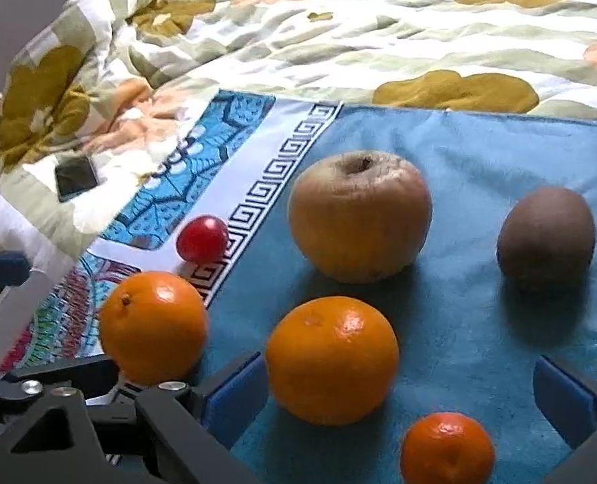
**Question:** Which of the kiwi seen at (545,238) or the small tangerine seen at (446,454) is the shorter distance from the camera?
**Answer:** The small tangerine

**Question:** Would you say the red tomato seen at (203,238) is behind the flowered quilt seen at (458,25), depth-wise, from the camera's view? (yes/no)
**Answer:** No

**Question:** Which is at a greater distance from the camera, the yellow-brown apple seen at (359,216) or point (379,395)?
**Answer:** The yellow-brown apple seen at (359,216)

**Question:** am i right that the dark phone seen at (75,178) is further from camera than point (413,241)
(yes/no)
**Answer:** Yes

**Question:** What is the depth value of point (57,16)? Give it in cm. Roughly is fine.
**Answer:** 120 centimeters

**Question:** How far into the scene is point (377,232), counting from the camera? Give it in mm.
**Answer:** 228 millimeters

